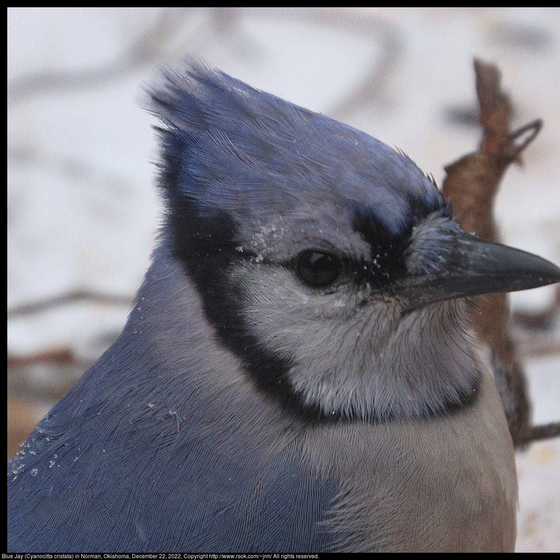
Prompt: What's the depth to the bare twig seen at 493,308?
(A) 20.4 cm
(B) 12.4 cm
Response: A

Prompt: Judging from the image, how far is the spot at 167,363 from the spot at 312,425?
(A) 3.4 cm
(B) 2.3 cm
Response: B

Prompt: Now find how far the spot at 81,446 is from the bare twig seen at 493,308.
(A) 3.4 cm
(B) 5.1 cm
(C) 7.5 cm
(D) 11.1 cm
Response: C

